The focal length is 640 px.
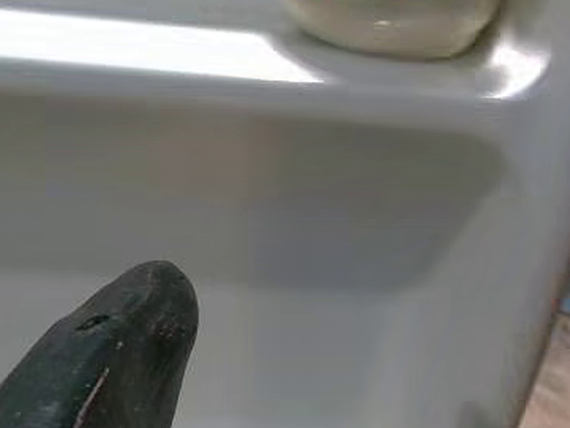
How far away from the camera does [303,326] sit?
0.260 m

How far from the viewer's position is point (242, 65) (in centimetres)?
16.5

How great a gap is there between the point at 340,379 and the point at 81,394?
219 mm

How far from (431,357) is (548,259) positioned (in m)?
0.088

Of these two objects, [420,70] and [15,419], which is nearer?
[15,419]

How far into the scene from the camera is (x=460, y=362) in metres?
0.224

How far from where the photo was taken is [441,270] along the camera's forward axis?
230 mm

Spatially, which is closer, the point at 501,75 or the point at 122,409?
the point at 122,409

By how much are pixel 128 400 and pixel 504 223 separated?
14.3 cm

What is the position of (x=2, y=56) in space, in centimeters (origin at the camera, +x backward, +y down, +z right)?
(-16.5, -3.8, -6.8)

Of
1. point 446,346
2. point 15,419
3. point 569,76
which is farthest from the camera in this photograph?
point 446,346

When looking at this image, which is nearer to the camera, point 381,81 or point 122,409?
point 122,409

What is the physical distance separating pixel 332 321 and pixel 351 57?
12.2 centimetres

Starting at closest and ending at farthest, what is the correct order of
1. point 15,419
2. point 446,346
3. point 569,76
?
point 15,419 < point 569,76 < point 446,346

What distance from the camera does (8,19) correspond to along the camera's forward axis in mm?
175

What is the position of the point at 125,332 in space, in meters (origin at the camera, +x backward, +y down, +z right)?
(-0.076, 0.014, -0.019)

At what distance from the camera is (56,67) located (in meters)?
0.164

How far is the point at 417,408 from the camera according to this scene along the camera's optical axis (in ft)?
0.852

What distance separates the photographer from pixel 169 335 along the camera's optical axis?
0.090 meters

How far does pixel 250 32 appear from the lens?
0.586ft

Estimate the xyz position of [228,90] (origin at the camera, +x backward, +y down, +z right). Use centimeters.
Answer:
(-16.3, -3.0, -1.4)

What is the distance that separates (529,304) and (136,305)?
0.134 m

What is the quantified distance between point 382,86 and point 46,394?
4.73 inches
